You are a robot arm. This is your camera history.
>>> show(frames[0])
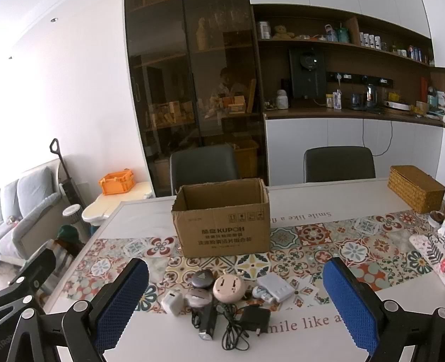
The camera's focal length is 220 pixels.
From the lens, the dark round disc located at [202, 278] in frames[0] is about 45 cm away.
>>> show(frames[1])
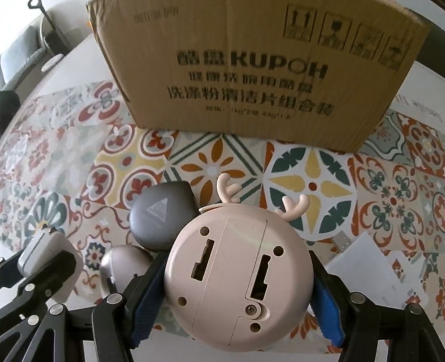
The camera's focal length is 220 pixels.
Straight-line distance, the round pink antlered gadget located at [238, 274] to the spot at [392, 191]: 19 cm.
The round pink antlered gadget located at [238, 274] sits 8 cm from the camera.
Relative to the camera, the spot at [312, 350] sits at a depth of 12 cm.
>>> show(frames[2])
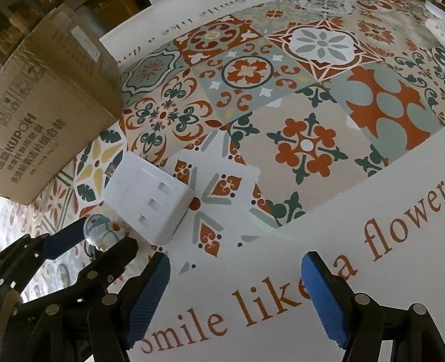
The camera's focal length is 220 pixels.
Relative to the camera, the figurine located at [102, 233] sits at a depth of 14 cm.
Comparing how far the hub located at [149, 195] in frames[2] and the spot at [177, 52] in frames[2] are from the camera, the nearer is the hub located at [149, 195] in frames[2].
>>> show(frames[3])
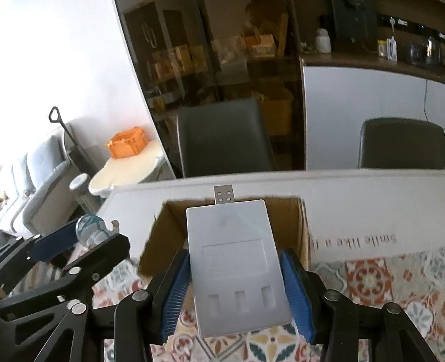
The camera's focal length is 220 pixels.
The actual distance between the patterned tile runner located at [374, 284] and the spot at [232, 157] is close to 73 cm.
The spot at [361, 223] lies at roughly 41 cm from the camera.
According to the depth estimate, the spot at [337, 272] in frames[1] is 12 cm from the camera.
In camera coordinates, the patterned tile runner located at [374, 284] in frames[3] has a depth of 29 cm.
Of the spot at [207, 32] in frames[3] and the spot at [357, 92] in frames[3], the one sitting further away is the spot at [207, 32] in frames[3].
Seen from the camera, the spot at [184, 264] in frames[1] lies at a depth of 9 cm.
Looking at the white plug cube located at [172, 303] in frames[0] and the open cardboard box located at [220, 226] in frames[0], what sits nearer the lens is the white plug cube.
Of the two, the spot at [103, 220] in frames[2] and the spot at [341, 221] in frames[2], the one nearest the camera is the spot at [341, 221] in frames[2].
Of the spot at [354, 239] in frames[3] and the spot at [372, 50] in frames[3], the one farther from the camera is the spot at [372, 50] in frames[3].
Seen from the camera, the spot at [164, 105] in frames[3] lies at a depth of 117 cm.
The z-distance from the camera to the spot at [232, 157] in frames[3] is 92 cm.
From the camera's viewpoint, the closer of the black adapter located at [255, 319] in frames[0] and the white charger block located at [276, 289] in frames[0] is the black adapter.
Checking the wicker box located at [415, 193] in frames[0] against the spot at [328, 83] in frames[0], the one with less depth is the wicker box located at [415, 193] in frames[0].
